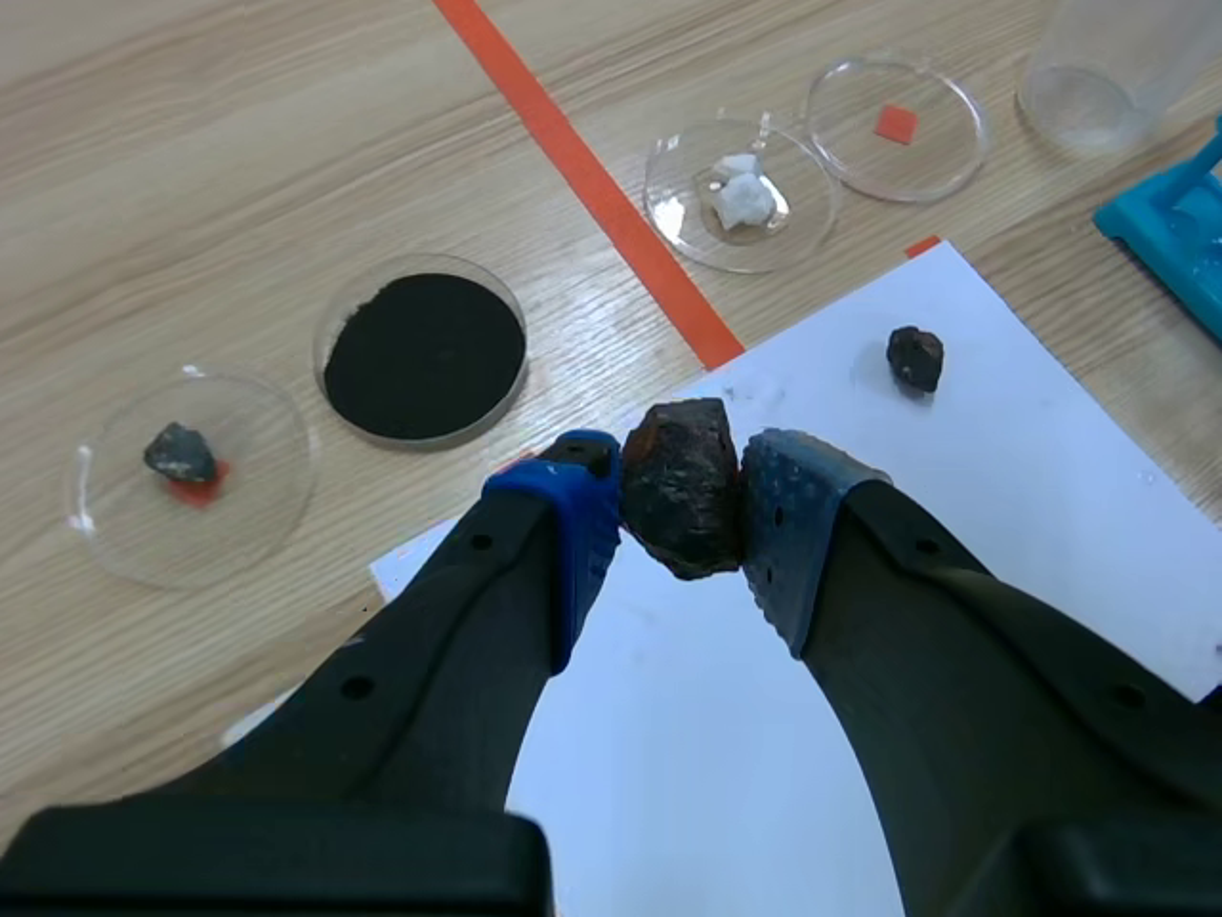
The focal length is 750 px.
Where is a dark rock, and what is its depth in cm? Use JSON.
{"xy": [682, 478], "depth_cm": 14.0}
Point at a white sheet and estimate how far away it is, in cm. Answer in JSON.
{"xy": [995, 438], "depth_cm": 31.7}
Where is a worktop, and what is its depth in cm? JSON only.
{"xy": [210, 174], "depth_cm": 35.2}
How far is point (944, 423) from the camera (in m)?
0.319
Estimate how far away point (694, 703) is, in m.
0.272
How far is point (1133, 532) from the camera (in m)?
0.304
